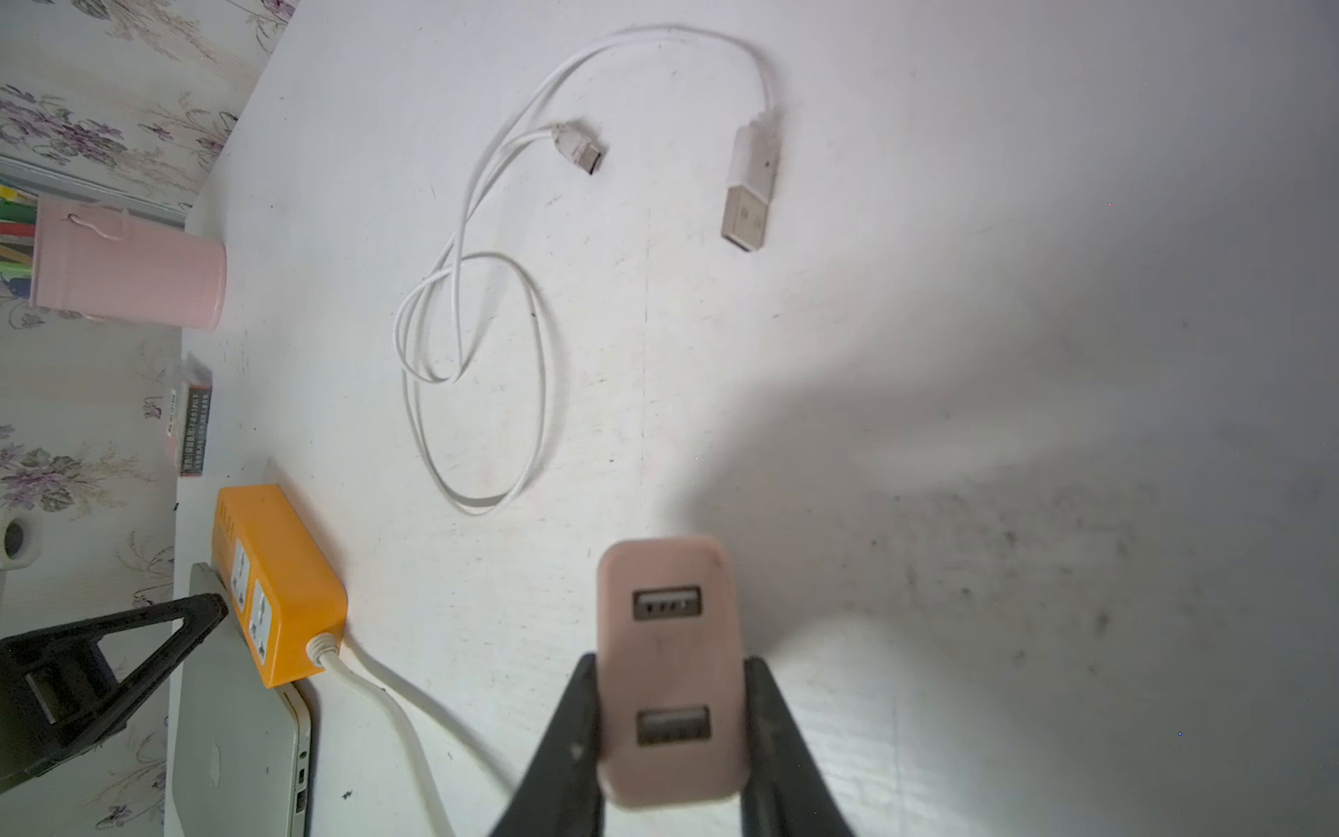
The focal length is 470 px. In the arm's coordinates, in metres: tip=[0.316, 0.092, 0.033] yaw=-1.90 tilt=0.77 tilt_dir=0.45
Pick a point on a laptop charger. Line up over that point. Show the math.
Laptop charger: at (663, 579)
Going straight down, the gripper lands at: (748, 627)
Gap right in the picture ≈ 0.003 m
Gap up in the picture ≈ 0.022 m
Picture right, in the arm's axes = (cos(yaw), sin(yaw)) = (cos(-1.90), sin(-1.90)) = (-0.323, -0.946)
Picture up, in the arm's axes = (-sin(yaw), cos(yaw)) = (0.946, -0.323)
Move = gap right * picture right + gap up * picture up = 0.003 * (-0.323, -0.946) + 0.022 * (0.946, -0.323) = (0.020, -0.010) m
New position = tip + move = (0.316, 0.092) + (0.020, -0.010) = (0.336, 0.082) m
Length of the move = sqrt(0.020^2 + (-0.010)^2) = 0.022 m
Lined up to begin with (within 0.02 m)? 0.022 >= 0.02, so no
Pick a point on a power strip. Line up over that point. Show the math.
Power strip: at (283, 579)
Going straight down, the gripper lands at: (748, 627)
Gap right in the picture ≈ -0.271 m
Gap up in the picture ≈ -0.026 m (measured in the arm's xy plane; from this camera angle, the point appears above the landing spot)
Picture right, in the arm's axes = (cos(yaw), sin(yaw)) = (cos(-1.90), sin(-1.90)) = (-0.323, -0.946)
Picture up, in the arm's axes = (-sin(yaw), cos(yaw)) = (0.946, -0.323)
Move = gap right * picture right + gap up * picture up = -0.271 * (-0.323, -0.946) + (-0.026) * (0.946, -0.323) = (0.063, 0.265) m
New position = tip + move = (0.316, 0.092) + (0.063, 0.265) = (0.379, 0.357) m
Length of the move = sqrt(0.063^2 + 0.265^2) = 0.272 m
Lined up to begin with (within 0.02 m)? 0.272 >= 0.02, so no
